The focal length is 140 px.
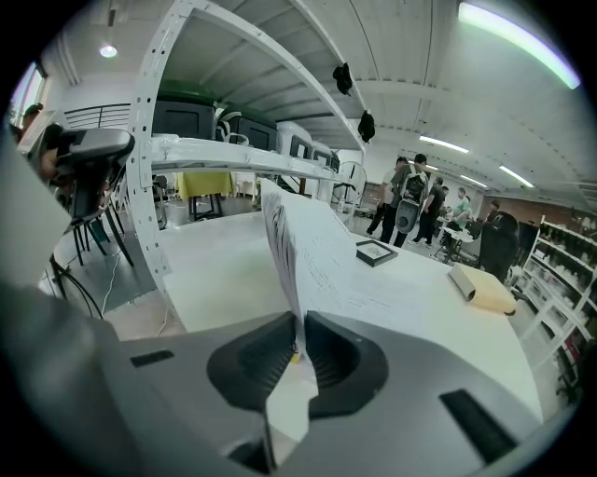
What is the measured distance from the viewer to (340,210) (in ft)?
4.905

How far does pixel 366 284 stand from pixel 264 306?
202 mm

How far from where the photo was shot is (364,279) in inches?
11.16

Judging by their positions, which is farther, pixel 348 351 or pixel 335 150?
pixel 335 150

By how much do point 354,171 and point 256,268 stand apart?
8.451 ft

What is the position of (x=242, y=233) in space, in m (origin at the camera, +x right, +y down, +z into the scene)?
(-0.318, -0.043, 0.726)

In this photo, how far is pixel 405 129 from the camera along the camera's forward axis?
7.839 feet

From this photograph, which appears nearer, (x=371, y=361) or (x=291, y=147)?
(x=371, y=361)

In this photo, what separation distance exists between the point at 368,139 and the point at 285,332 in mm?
1921

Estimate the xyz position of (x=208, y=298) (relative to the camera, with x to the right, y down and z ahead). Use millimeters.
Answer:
(-154, 96, 201)

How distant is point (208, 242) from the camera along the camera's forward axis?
584 mm

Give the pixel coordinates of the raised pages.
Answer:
(279, 243)

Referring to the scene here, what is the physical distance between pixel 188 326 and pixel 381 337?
0.228 meters

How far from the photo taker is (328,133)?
1075 millimetres

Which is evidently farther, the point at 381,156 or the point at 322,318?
the point at 381,156

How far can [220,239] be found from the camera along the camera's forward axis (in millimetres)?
626

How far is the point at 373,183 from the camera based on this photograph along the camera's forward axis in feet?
13.116

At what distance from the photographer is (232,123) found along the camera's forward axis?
41.8 cm
